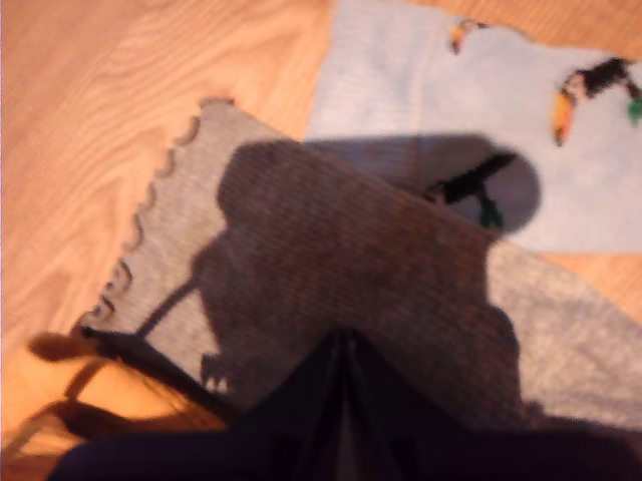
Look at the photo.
distance from camera to pixel [245, 163]? Tell me briefly. Around 14.4 cm.
what's the real distance pixel [524, 120] to pixel [103, 156]
Tell me briefly. roughly 14.6 cm
what is distance of pixel [338, 257] to the camera
Tell me briefly. Depth: 13.2 cm.
Pixel [616, 346] and pixel [103, 156]: which one is nearer to the camera? Tell me briefly. Pixel [616, 346] is closer.
